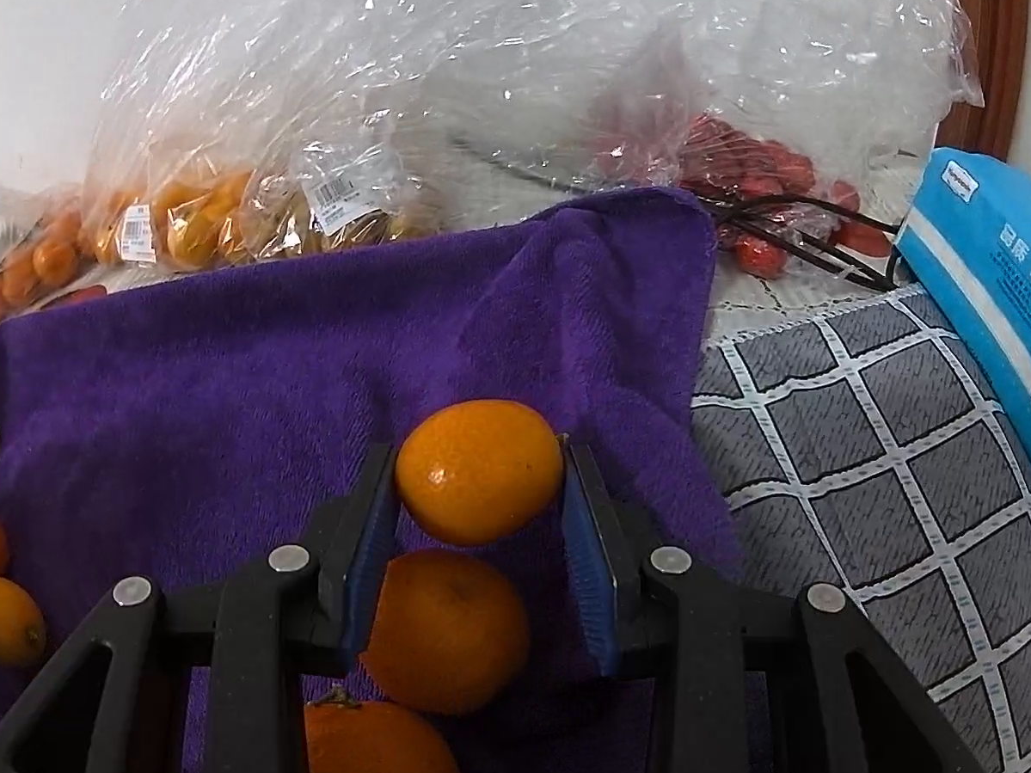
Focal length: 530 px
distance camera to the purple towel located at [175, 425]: 7.6 inches
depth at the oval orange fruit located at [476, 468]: 4.0 inches
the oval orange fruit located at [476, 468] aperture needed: 1.4 inches
